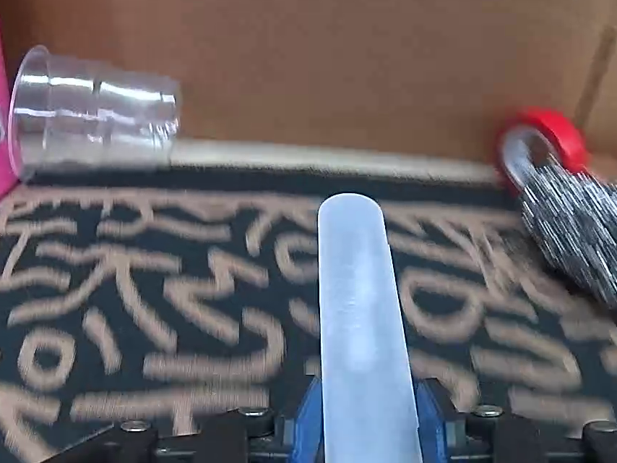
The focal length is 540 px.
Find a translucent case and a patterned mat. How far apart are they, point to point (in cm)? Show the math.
Translucent case: at (360, 335), depth: about 15.7 cm
Patterned mat: at (89, 313), depth: about 17.8 cm
Offset across the image: about 10.0 cm
Depth offset = 17.8 - 15.7 = 2.1 cm
Total distance = sqrt(offset across the image^2 + depth offset^2) = sqrt(10.0^2 + 2.1^2) = 10.2 cm
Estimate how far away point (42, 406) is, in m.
0.148
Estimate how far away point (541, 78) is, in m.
0.254
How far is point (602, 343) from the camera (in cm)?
20.1
